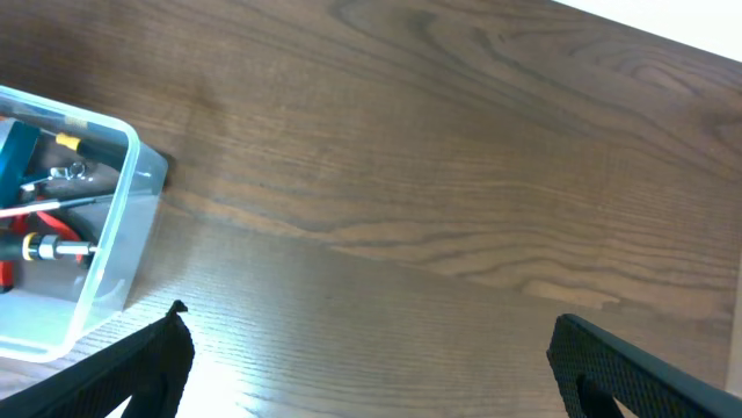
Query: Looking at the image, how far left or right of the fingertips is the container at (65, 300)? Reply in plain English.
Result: In the left-right direction, the container at (65, 300) is displaced from the claw by 294 mm to the left.
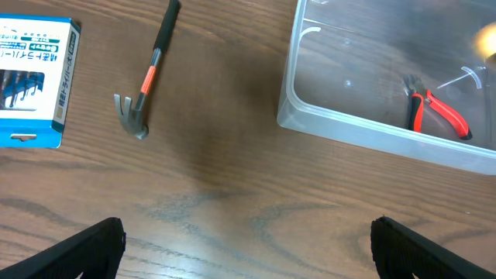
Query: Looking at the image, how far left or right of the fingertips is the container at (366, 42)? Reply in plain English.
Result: In the left-right direction, the container at (366, 42) is displaced from the claw by 165 mm to the right.
